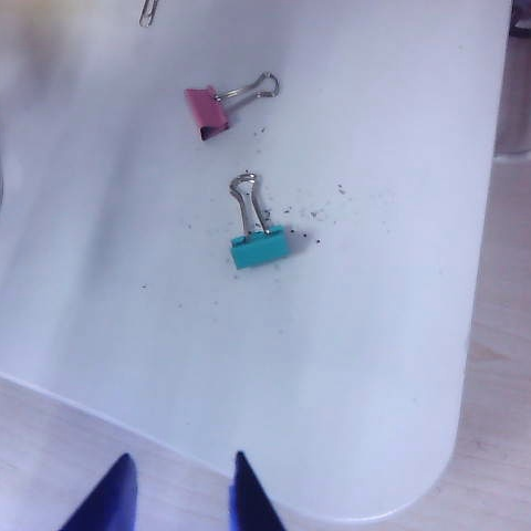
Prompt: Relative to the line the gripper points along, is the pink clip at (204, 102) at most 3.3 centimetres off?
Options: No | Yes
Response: Yes

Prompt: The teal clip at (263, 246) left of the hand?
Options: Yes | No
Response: No

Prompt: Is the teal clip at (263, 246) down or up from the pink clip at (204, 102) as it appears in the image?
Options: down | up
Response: down

